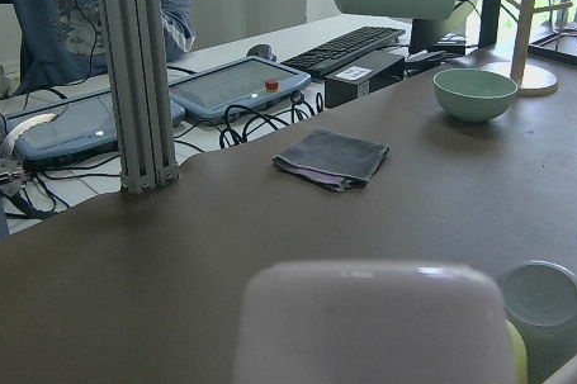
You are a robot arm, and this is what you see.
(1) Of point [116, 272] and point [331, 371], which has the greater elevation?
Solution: point [331, 371]
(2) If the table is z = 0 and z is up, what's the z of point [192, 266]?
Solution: 0.0 centimetres
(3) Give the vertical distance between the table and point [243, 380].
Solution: 32.3 centimetres
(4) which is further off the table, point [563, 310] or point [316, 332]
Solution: point [316, 332]
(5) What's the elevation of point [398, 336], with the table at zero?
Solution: 33.4 centimetres
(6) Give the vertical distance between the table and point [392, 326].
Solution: 33.5 centimetres
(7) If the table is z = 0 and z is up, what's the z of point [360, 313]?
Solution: 33.6 centimetres
